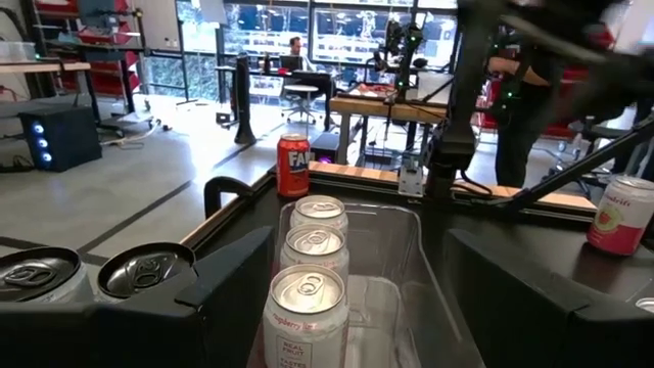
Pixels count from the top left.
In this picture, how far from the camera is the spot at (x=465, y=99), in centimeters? Approx. 59.1 centimeters
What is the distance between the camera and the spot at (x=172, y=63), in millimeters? Approx. 4573 millimeters
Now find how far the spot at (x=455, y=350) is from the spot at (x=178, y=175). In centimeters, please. Approx. 292.2 centimeters
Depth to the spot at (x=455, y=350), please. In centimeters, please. Approx. 36.3 centimeters
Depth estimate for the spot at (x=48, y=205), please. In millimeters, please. Approx. 2270 millimeters
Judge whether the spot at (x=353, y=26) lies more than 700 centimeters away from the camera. Nope
